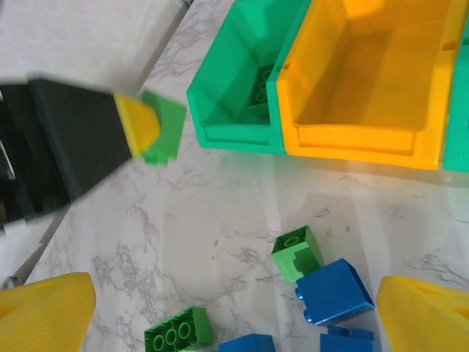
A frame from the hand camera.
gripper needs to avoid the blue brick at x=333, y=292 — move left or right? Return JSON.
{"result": "left"}
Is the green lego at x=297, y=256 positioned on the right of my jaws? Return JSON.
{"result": true}
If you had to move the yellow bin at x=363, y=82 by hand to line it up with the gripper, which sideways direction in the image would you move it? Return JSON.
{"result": "left"}
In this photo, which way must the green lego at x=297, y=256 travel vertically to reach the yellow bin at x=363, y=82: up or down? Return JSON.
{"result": "up"}
